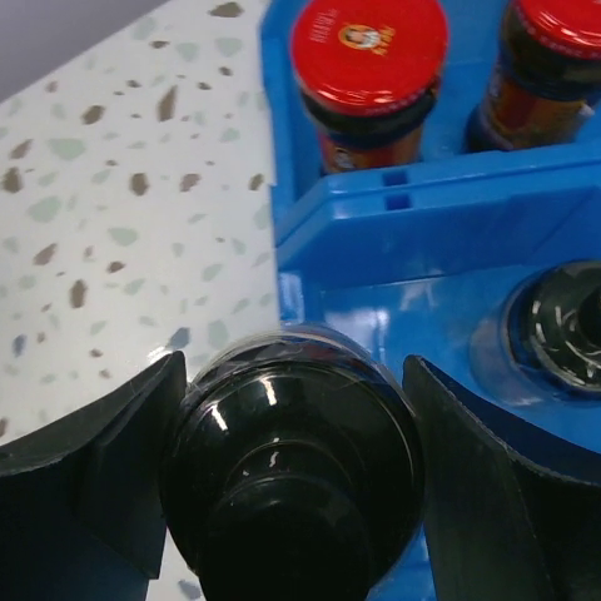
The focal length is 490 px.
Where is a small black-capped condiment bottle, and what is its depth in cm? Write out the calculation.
Location: (581, 332)
Edge pixels: (572, 262), (579, 400)
Apparent size = √((579 − 572)² + (400 − 262)²) = 138 px
Physical size ≈ 5.5 cm
Distance from the camera = focal length × physical size ÷ apparent size = 490 × 5.5 ÷ 138 = 19.5 cm
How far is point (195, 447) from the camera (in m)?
0.101
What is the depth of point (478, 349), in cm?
27.4
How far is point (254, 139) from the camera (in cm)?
35.7
